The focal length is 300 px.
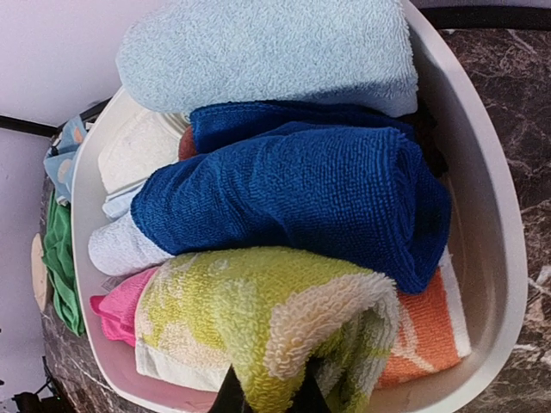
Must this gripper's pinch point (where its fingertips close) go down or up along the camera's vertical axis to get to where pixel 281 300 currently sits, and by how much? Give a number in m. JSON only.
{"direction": "up", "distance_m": 0.030}

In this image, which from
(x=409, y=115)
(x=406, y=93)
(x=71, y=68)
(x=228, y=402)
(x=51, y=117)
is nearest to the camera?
(x=228, y=402)

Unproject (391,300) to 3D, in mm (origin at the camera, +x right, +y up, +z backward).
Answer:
(33, -25, -72)

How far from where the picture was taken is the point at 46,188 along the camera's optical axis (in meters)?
0.639

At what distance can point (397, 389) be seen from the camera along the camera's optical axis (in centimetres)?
10.8

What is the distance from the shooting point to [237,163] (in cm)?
10.9

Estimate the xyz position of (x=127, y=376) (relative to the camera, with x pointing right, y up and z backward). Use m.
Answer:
(-0.134, -0.163, -0.230)

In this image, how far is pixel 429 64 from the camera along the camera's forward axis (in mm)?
103

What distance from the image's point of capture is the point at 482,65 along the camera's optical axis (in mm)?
145

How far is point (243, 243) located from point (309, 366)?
5.2 cm

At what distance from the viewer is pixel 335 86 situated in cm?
11.8

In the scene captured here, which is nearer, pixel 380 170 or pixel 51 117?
pixel 380 170

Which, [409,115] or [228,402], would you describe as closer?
[228,402]

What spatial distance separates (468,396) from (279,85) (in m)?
0.154

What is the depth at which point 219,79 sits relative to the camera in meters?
0.133

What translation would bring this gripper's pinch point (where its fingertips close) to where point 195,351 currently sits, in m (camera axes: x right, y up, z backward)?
(-0.028, -0.004, -0.008)

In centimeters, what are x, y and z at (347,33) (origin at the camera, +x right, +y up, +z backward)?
(3.0, 6.4, -9.4)

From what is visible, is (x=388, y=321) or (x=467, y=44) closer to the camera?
(x=388, y=321)

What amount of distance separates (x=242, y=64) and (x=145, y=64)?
0.191 ft

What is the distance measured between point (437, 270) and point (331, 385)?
6.6cm

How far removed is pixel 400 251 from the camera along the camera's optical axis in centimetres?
7.8

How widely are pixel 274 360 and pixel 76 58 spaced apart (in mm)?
421

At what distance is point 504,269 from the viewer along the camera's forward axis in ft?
0.264

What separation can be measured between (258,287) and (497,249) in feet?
0.292

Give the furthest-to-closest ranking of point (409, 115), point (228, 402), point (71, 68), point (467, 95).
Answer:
point (71, 68) → point (409, 115) → point (467, 95) → point (228, 402)

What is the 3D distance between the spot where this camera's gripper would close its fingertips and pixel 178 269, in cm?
5.0

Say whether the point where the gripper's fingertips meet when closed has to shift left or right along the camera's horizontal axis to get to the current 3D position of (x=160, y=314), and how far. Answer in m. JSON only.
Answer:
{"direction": "left", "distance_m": 0.045}
